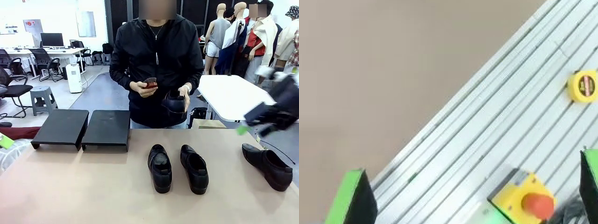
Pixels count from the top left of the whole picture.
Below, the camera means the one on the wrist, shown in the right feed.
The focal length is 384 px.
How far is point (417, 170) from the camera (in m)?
0.566
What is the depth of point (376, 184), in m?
0.541
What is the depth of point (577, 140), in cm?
67.7
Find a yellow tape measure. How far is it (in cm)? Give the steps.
Location: (585, 83)
Edges: (583, 70), (583, 103)
Size in pixels = 103 − 70 = 33 px
Actual size ≈ 5.9 cm
Distance = focal length × actual size ÷ size in pixels = 384 × 5.9 ÷ 33 = 68.7 cm
